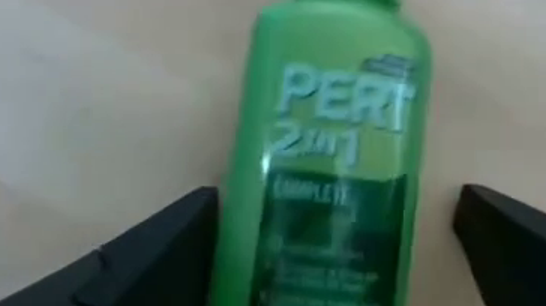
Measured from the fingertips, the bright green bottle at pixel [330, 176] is 3.6 cm away.
